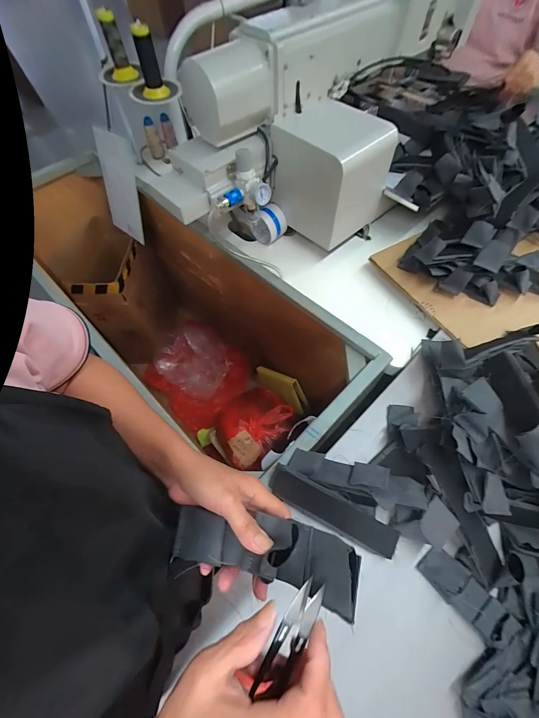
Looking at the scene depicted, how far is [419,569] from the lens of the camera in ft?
1.400

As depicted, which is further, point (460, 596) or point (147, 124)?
point (147, 124)

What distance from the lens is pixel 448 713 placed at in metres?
0.361

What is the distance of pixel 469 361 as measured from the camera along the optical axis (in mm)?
493

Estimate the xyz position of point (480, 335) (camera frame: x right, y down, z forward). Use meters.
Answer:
(0.442, -0.050, 0.629)

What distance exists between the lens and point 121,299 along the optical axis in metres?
1.109

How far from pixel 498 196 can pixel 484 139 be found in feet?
0.562

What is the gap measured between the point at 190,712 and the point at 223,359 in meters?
1.287

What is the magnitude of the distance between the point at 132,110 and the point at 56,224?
66.3 centimetres

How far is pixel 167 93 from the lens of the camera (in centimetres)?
82.8

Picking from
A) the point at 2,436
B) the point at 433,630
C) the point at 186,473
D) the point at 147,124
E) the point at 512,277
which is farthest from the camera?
the point at 147,124

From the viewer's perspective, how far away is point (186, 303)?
4.982 ft

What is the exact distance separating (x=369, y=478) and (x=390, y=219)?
761mm

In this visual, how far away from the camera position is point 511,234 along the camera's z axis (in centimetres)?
63.0

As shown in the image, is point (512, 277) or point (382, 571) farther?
point (512, 277)

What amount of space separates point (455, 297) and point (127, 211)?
1.145 metres

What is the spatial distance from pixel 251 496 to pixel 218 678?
0.395ft

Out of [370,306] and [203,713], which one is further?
[370,306]

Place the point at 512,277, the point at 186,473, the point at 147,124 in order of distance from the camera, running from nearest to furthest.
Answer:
1. the point at 186,473
2. the point at 512,277
3. the point at 147,124

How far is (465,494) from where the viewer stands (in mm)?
416

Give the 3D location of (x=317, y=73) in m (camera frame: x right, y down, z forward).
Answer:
(0.113, -0.669, 0.702)

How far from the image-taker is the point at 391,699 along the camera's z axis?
1.221 ft

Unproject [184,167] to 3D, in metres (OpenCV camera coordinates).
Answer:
(-0.197, -0.447, 0.699)
